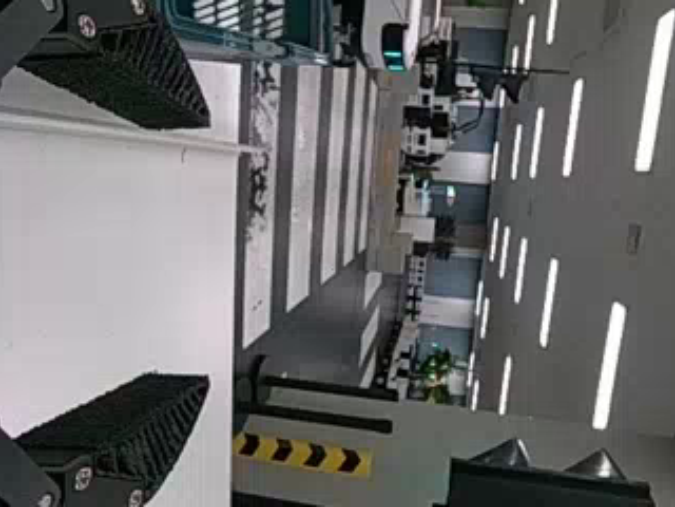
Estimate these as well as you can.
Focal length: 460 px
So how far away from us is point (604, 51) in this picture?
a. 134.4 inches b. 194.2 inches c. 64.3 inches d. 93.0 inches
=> b
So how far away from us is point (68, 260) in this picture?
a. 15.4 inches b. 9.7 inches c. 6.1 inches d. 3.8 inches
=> a
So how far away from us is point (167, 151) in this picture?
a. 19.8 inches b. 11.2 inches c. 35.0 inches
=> a
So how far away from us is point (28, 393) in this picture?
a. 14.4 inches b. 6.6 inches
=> a
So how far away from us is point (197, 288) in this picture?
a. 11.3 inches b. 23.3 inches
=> b
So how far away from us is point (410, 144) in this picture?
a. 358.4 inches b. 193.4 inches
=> a
